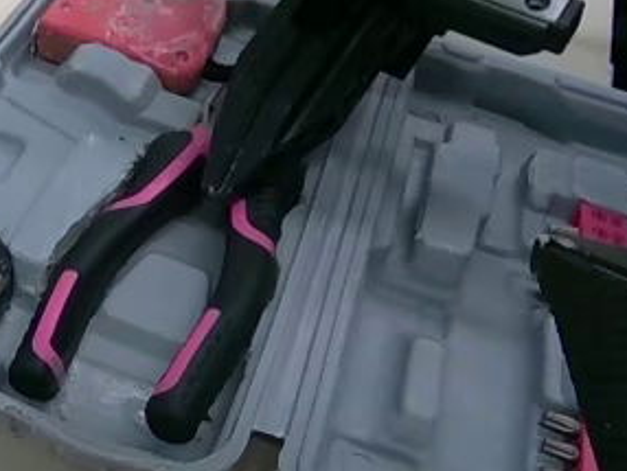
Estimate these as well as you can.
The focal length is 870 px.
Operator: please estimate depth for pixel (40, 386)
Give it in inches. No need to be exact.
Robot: roughly 8 inches
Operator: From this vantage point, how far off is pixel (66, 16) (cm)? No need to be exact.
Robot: roughly 29 centimetres
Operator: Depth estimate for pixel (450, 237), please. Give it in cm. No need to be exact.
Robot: roughly 26 centimetres
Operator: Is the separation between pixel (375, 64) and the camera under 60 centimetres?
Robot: yes
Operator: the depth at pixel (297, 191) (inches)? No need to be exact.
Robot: roughly 10 inches
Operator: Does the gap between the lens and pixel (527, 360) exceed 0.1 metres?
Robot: yes
